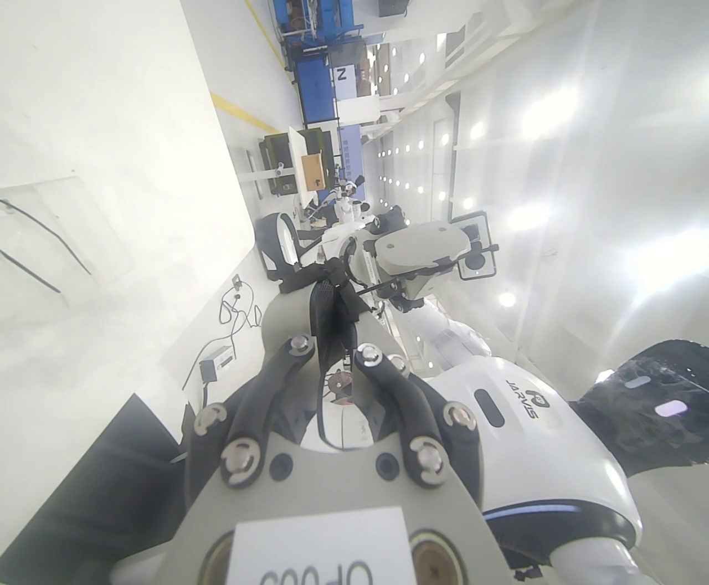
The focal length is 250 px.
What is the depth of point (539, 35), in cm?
352.5
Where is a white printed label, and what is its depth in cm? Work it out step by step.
Pixel: (363, 547)
Opposite edges: (232, 545), (409, 545)
Apparent span = 409 - 232 = 177 px
Physical span ≈ 3.3 cm
Distance from the camera = focal length · physical span / apparent span = 250 · 3.3 / 177 = 4.7 cm
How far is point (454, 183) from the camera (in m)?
5.595
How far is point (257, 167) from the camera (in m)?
2.881
